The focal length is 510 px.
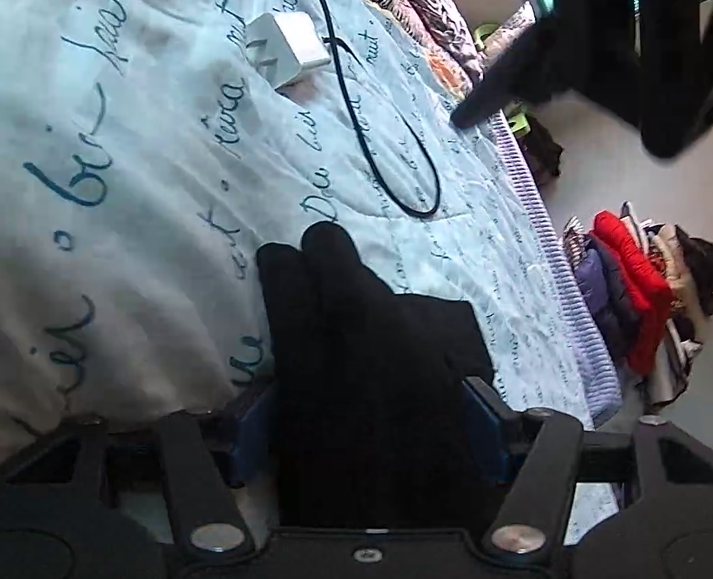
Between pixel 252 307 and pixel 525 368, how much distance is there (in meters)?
0.374

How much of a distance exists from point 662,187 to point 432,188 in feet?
8.841

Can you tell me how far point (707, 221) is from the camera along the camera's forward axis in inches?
90.26

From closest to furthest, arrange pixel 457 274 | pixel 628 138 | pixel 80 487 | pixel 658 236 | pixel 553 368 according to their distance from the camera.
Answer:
pixel 80 487 < pixel 457 274 < pixel 553 368 < pixel 658 236 < pixel 628 138

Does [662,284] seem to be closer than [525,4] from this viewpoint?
Yes

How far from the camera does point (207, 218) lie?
0.564ft

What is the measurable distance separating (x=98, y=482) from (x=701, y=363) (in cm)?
278.0

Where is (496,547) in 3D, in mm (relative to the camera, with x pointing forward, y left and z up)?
(55, -17, -32)

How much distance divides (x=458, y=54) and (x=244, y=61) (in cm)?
111.6

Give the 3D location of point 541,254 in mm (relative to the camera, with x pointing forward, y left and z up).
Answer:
(911, -346, 65)

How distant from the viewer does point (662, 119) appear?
9.7cm

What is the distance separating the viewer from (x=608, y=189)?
8.780 ft

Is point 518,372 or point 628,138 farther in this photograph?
point 628,138

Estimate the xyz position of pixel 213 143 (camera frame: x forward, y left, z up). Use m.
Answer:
(0.194, 0.058, 0.059)

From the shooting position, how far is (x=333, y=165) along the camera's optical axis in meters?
0.287

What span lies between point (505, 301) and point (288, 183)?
1.065 feet

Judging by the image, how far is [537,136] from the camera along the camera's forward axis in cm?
273.3

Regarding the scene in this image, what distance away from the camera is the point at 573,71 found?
11.1 centimetres

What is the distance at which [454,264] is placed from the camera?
39.2 cm

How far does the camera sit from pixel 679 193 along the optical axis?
2424 mm

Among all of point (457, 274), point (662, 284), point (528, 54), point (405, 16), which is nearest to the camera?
point (528, 54)

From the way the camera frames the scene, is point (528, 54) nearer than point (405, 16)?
Yes
